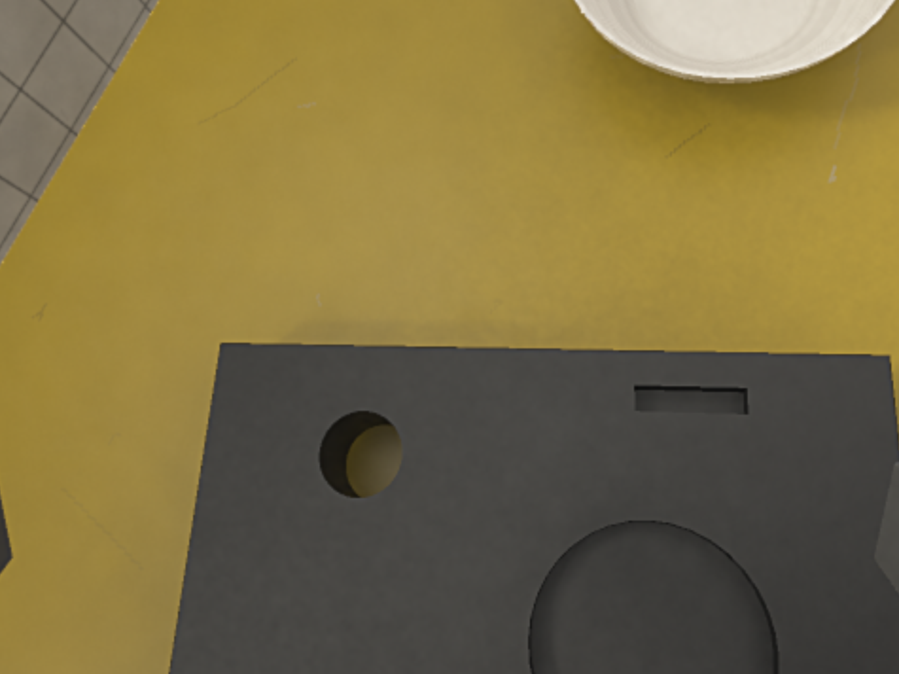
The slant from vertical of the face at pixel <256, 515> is 90 degrees.
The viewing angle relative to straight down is 18 degrees.
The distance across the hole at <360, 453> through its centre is 0.02 meters.
